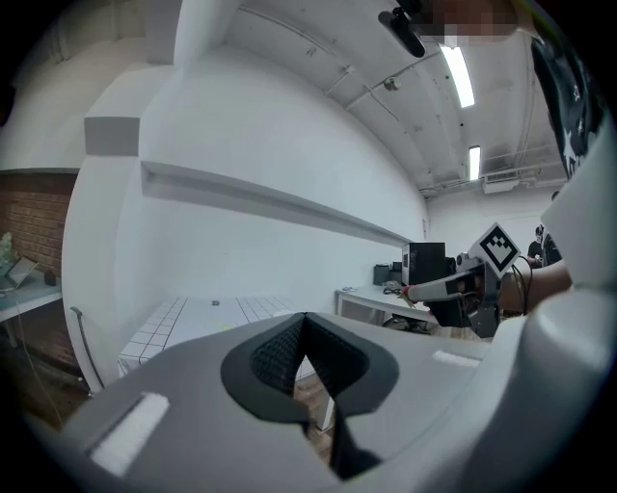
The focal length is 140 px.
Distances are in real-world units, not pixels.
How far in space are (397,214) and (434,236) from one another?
301.8 centimetres

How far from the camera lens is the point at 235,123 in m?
0.721

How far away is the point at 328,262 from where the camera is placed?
4.337 feet

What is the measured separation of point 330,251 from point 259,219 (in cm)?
70.3

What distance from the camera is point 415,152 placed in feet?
7.286

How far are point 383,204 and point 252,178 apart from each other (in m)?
1.688

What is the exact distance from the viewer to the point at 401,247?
249.9 centimetres

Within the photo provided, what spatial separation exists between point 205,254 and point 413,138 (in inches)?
143.10

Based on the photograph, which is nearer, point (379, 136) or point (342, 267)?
point (342, 267)

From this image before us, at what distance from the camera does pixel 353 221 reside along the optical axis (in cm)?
153.8

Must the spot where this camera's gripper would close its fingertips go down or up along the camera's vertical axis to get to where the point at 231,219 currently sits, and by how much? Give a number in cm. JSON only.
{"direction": "up", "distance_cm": 21.9}

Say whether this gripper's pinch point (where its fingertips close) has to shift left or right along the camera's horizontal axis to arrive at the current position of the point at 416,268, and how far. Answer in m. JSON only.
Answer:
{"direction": "right", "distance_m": 0.975}

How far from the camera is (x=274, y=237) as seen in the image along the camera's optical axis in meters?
1.028

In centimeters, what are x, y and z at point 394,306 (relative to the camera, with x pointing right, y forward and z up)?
(60.9, 87.1, -42.8)

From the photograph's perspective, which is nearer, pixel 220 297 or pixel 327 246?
pixel 220 297

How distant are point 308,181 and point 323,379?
1.129m

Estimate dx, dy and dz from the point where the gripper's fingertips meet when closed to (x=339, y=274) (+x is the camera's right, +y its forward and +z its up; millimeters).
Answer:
(323, 1299, -246)

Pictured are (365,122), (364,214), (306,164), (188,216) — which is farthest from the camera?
(365,122)

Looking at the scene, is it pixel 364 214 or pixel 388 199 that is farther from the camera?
pixel 388 199

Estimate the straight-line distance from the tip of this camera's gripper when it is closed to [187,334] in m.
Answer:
0.526

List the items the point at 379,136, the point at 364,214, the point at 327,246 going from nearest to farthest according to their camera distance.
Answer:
the point at 327,246 < the point at 364,214 < the point at 379,136

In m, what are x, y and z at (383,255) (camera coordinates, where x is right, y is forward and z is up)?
(1.129, 1.995, -0.159)

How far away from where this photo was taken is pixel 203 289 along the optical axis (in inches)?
28.99

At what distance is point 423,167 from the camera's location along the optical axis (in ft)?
8.377

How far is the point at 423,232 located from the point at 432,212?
4.258 ft

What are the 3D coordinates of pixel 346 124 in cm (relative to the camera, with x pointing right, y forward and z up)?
(50.7, 149.9, 152.9)

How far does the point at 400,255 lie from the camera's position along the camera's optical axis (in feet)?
8.028
